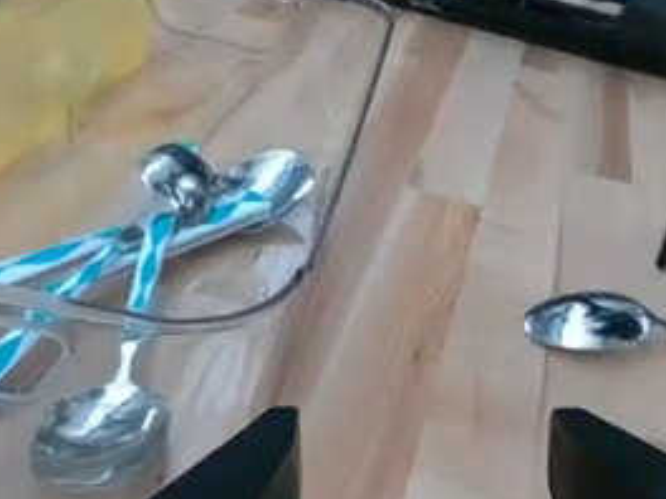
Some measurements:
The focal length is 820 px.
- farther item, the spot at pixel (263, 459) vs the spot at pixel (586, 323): spot at pixel (586, 323)
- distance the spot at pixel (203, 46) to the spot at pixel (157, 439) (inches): 13.8
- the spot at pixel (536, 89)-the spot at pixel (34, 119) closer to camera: spot at pixel (34, 119)
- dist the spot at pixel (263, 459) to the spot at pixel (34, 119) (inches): 14.3
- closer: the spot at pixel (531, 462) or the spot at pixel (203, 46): spot at pixel (531, 462)
